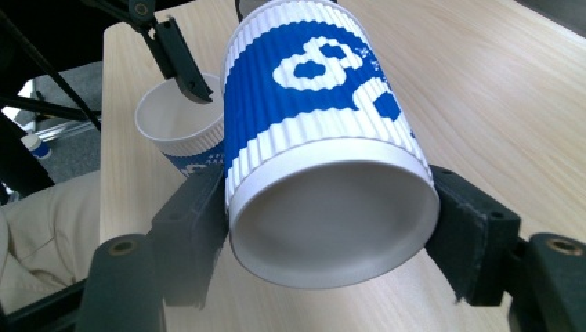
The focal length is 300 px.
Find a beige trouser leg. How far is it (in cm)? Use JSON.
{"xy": [51, 219], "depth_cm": 38.5}
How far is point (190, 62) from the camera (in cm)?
13.6
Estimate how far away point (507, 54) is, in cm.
37.0
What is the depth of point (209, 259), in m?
0.076
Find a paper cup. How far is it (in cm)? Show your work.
Location: (332, 201)
Edges: (225, 146), (415, 140)
Size in pixels = √((415 − 225)² + (146 − 140)²) = 190 px
Actual size ≈ 5.0 cm
Depth = focal length × actual size ÷ size in pixels = 300 × 5.0 ÷ 190 = 7.9 cm
